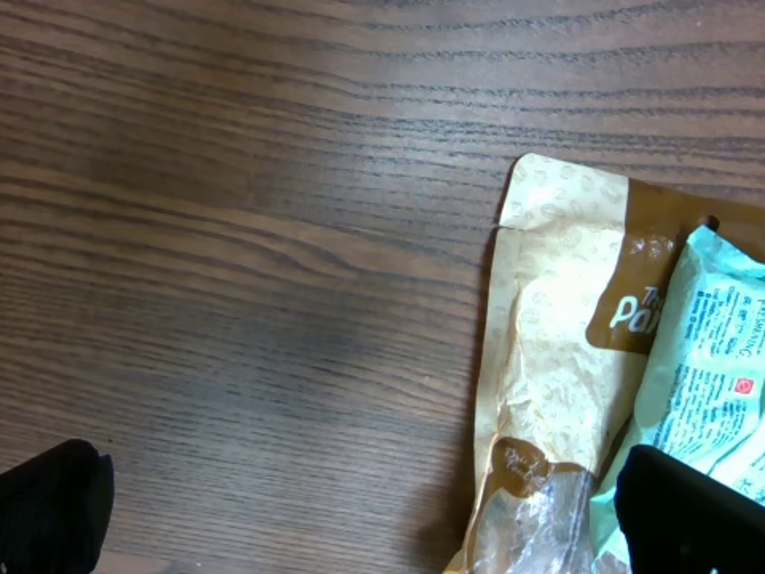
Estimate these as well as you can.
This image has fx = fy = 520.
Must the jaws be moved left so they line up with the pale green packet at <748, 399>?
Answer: no
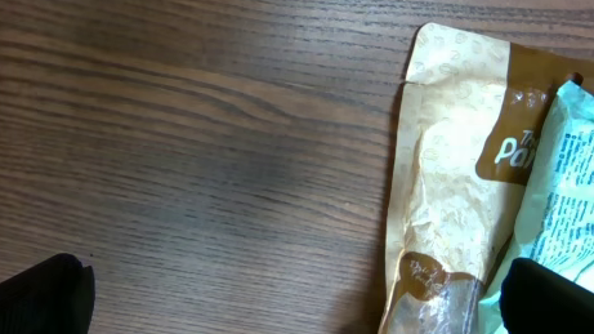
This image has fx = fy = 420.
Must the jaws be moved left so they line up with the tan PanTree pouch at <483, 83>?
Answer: no
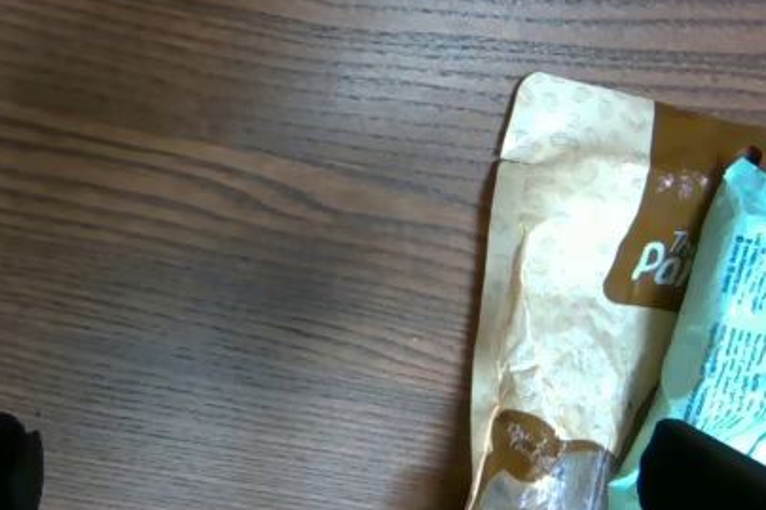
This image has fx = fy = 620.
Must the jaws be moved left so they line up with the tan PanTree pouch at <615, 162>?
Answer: no
